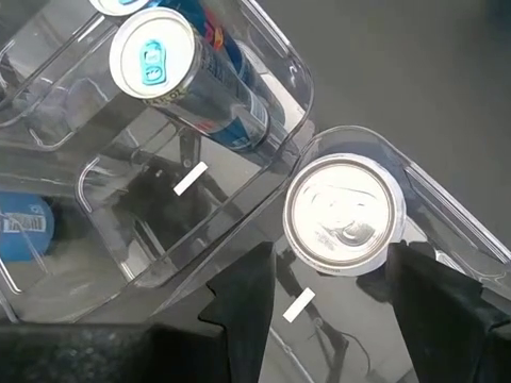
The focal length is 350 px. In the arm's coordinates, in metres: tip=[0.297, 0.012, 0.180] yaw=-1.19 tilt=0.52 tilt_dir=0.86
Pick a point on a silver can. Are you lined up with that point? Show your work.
Silver can: at (342, 214)
Where the gripper would land: (353, 244)
Offset right in the picture ≈ -0.005 m
Offset up in the picture ≈ 0.015 m
Picture right, in the arm's axes = (cos(yaw), sin(yaw)) = (cos(-1.19), sin(-1.19)) = (0.372, -0.928)
Picture up, in the arm's axes = (-sin(yaw), cos(yaw)) = (0.928, 0.372)
Move = offset right × picture right + offset up × picture up = -0.005 × (0.372, -0.928) + 0.015 × (0.928, 0.372) = (0.012, 0.010) m
Goal = tip + move = (0.297, 0.012) + (0.012, 0.010) = (0.309, 0.022) m
Distance to move = √(0.012² + 0.010²) = 0.016 m
Lined up (within 0.02 m)? 0.016 < 0.02, so yes
